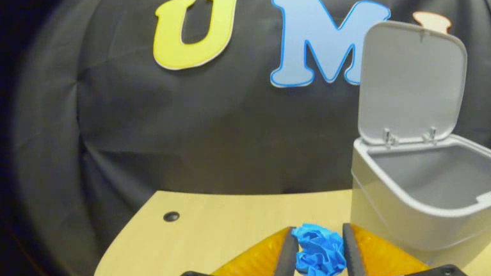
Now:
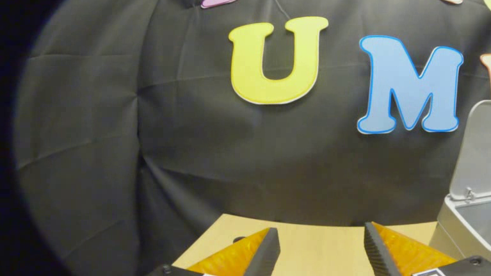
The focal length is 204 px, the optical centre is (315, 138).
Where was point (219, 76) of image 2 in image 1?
[144, 49]
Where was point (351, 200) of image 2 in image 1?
[275, 163]
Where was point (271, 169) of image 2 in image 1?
[190, 136]
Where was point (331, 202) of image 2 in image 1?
[255, 166]
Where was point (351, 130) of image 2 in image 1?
[265, 85]
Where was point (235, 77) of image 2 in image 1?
[156, 48]
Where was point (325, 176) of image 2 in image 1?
[243, 138]
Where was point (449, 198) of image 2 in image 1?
[360, 141]
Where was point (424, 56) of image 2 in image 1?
[344, 10]
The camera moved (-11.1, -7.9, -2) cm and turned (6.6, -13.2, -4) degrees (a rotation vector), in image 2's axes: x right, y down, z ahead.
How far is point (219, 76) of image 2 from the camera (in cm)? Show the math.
Match in image 1: (144, 49)
Lens distortion: too large to triangulate
Depth: about 63.8 cm
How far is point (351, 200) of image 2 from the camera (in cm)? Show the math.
Match in image 1: (275, 163)
Lens distortion: too large to triangulate
Depth: about 66.3 cm
